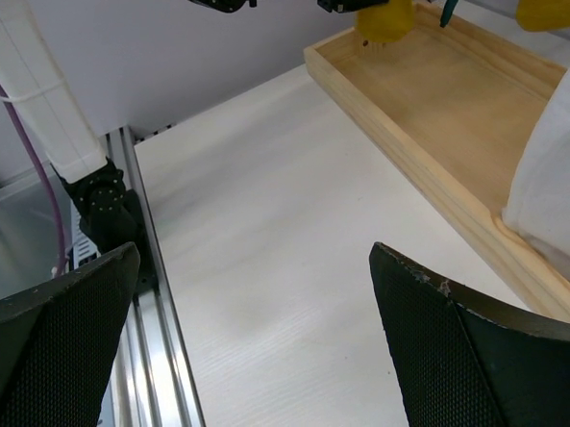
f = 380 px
**Question:** If we only count the gripper's forward direction, how far is the pale white cloth near column 536, row 213 from the fingertips? Roughly is fine.
**Answer:** 10 centimetres

**Question:** How far is the pale white cloth near column 536, row 213 displaced sideways from the gripper fingers? Roughly is fine.
**Answer:** 23 centimetres right

